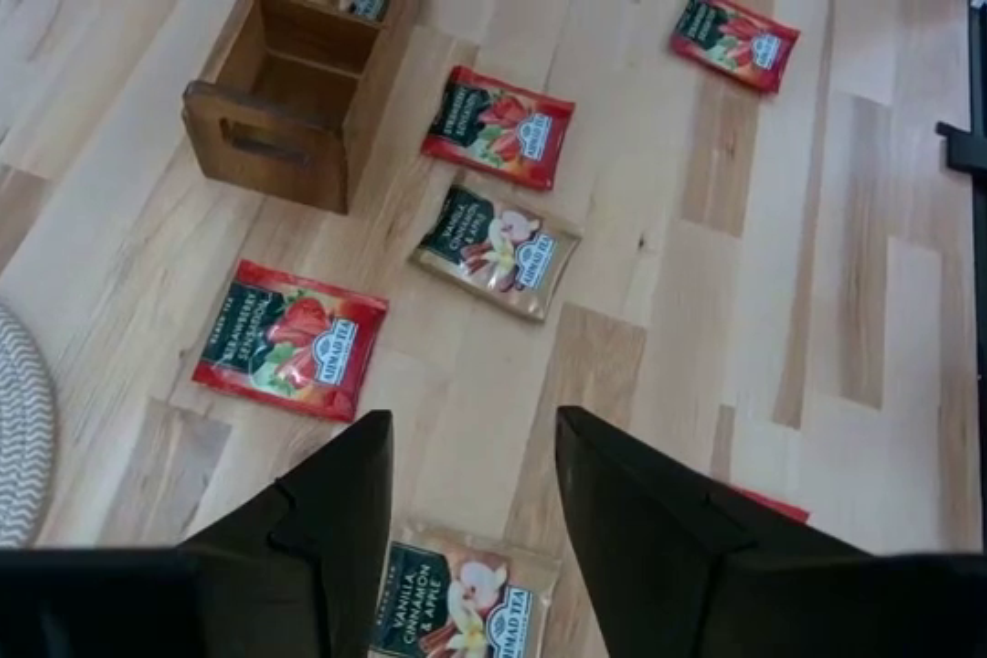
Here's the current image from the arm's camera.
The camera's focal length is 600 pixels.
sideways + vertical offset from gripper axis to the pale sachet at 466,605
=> right: 8 mm / down: 141 mm
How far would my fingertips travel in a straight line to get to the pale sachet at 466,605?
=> about 175 mm
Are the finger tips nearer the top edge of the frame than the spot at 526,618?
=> yes
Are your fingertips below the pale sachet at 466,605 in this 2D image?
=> no
